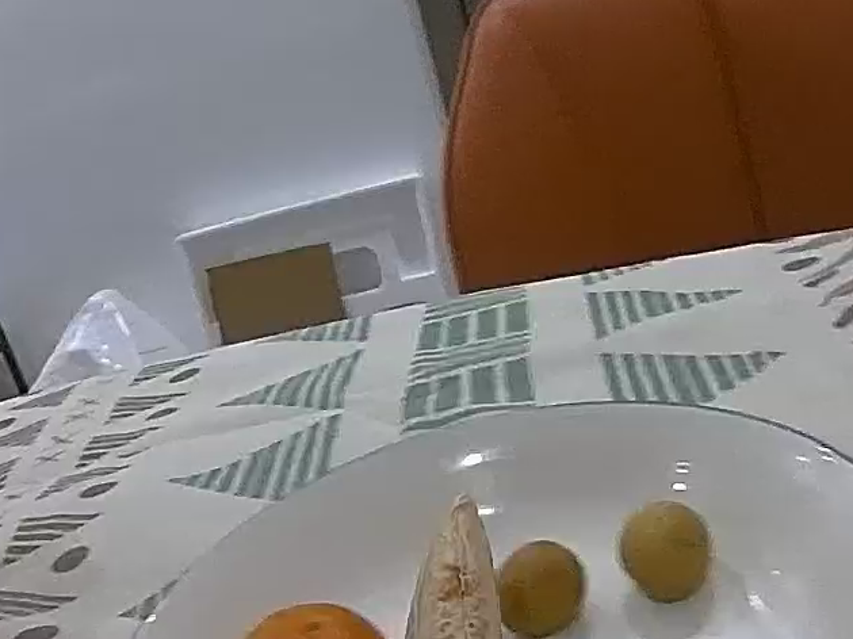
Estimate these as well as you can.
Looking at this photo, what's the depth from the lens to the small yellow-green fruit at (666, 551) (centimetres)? approximately 27cm
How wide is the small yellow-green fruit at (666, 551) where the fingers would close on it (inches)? approximately 1in
